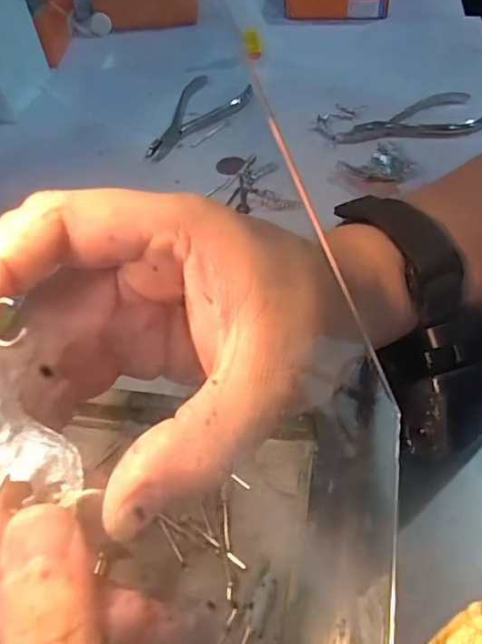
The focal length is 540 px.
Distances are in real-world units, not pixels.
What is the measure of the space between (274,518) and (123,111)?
378mm

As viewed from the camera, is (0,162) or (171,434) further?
(0,162)

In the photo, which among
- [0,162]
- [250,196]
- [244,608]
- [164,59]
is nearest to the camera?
[244,608]

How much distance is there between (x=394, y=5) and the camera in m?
0.58

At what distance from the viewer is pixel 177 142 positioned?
1.393ft

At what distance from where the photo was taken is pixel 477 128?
412 millimetres

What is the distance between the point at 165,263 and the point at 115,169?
285 millimetres

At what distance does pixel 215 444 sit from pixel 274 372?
2.6 centimetres

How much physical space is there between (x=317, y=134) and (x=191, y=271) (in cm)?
31.5

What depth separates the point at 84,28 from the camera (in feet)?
1.89

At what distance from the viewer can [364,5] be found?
0.56 m

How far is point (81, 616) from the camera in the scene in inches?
5.14

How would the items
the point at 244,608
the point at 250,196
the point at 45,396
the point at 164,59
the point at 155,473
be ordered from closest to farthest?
the point at 155,473
the point at 45,396
the point at 244,608
the point at 250,196
the point at 164,59

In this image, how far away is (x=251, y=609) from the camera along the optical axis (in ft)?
0.67

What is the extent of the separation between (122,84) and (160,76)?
1.52 inches

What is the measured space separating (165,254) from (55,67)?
18.81 inches

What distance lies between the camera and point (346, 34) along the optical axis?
557 mm

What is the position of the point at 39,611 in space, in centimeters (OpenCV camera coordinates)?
(-4.4, 6.1, 12.7)

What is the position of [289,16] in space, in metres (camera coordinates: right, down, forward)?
(0.058, -0.362, 0.591)

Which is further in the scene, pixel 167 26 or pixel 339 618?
pixel 167 26

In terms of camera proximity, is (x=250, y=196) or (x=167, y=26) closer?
(x=250, y=196)

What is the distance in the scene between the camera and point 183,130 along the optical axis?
0.43 metres

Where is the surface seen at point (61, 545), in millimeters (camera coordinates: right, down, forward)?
(-42, 52, 137)
